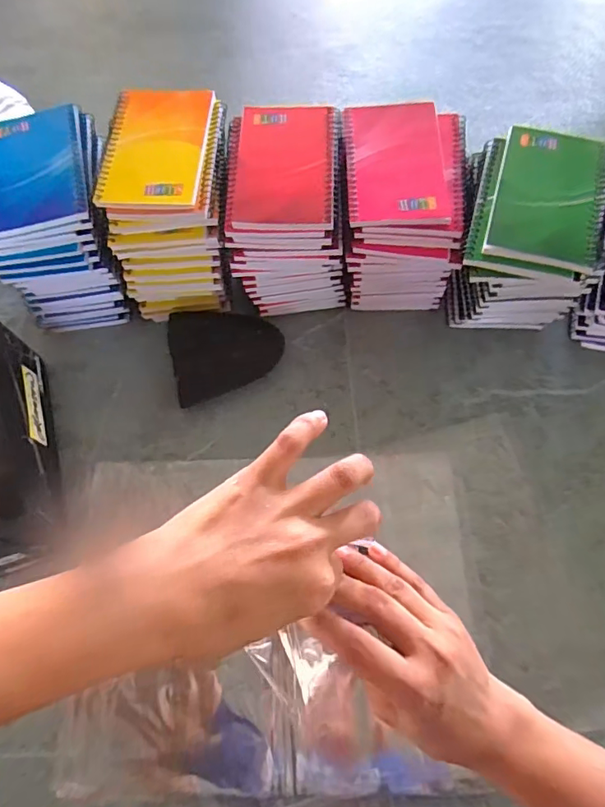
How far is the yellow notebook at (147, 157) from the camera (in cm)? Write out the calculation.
Edges: (96, 204), (213, 92)
True size ≈ 13.6 cm
Size in pixels = √((213 - 96)² + (204 - 92)²) = 162 px
Focal length ≈ 500 px
Distance = focal length × true size / size in pixels = 500 × 13.6 / 162 = 42.0 cm
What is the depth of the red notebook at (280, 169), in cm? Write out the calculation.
Edges: (280, 106), (280, 231)
True size ≈ 10.5 cm
Size in pixels = 231 - 106 = 125 px
Distance = focal length × true size / size in pixels = 500 × 10.5 / 125 = 42.0 cm
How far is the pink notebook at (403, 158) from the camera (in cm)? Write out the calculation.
Edges: (396, 103), (396, 226)
True size ≈ 10.4 cm
Size in pixels = 226 - 103 = 123 px
Distance = focal length × true size / size in pixels = 500 × 10.4 / 123 = 42.3 cm
